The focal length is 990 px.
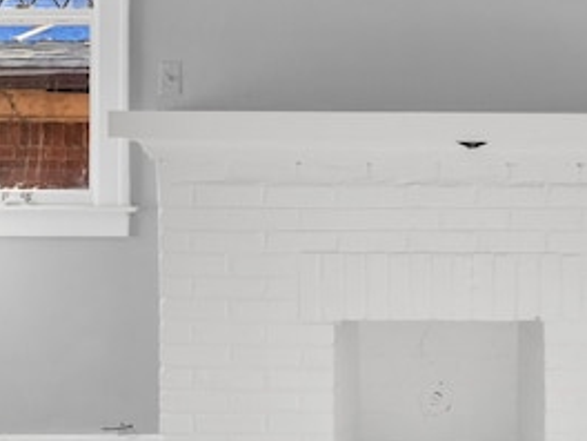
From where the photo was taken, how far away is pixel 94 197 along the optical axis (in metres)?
3.48

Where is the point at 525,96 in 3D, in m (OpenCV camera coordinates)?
(0.77, -0.41, 3.21)

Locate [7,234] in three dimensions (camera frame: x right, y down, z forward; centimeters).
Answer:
(-94, 4, 351)

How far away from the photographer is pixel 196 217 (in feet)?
9.84

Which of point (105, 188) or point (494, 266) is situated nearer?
point (494, 266)

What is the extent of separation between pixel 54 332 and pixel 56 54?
0.95 m

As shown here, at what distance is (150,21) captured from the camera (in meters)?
3.38

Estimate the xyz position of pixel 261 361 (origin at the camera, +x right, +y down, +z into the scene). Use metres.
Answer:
(-0.09, 0.41, 2.99)

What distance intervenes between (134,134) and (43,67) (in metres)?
0.85

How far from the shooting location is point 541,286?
286 cm

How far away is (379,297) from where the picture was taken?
292 cm

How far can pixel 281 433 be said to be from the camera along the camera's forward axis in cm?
300

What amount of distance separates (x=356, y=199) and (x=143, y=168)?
0.88 meters

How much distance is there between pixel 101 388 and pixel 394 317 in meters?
1.14

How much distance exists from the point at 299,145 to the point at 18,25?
128 cm

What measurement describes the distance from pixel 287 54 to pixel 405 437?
1.33m

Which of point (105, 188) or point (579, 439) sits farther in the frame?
point (105, 188)

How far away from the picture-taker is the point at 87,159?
140 inches

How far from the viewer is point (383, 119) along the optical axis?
2.74 meters

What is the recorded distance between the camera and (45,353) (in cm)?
353
